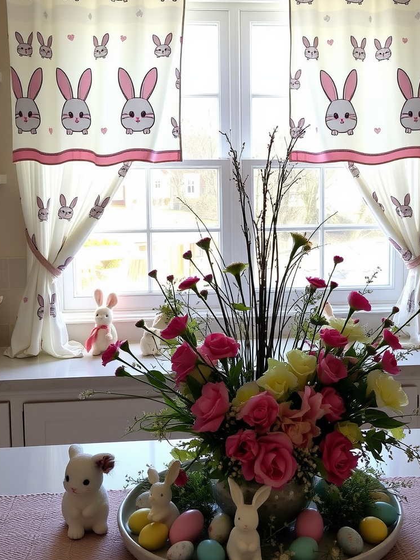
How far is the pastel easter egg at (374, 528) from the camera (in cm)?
107.6
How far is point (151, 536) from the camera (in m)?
1.057
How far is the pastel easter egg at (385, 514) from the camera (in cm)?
112.6
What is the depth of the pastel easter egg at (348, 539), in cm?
103.9
